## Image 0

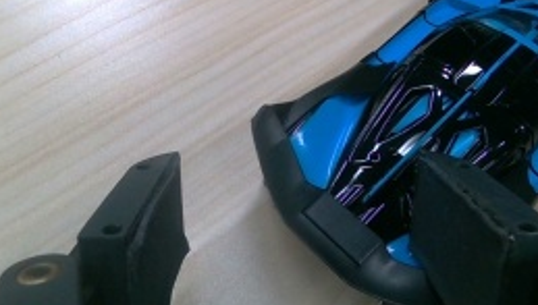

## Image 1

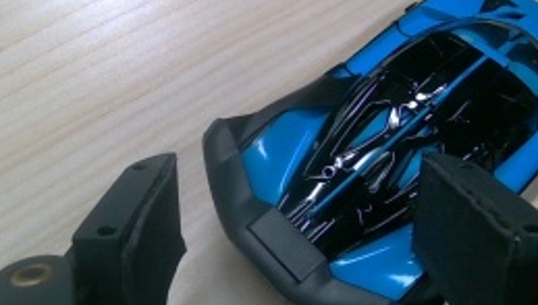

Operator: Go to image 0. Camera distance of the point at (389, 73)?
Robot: 13.4 cm.
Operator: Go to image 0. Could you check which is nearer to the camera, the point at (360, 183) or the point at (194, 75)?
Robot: The point at (360, 183).
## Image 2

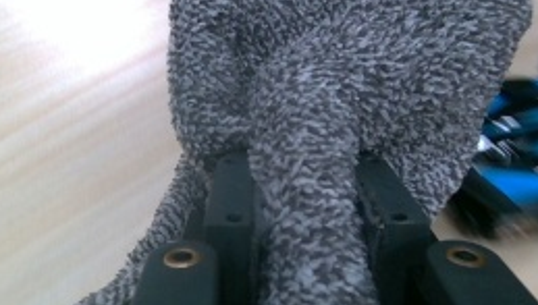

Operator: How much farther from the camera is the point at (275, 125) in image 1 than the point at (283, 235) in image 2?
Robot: 5.6 cm.
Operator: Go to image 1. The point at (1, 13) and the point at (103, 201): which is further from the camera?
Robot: The point at (1, 13).
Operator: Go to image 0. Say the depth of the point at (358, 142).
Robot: 12.2 cm.
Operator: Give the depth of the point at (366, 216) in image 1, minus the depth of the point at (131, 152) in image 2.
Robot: -6.9 cm.
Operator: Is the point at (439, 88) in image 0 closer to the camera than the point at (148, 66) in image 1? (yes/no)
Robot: Yes.
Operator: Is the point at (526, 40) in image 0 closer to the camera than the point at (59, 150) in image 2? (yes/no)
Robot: Yes.
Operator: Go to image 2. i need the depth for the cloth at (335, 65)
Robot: 9.8 cm.
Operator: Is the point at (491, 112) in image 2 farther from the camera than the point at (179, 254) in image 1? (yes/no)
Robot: Yes.
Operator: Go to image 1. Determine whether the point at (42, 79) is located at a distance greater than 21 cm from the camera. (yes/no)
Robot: No.
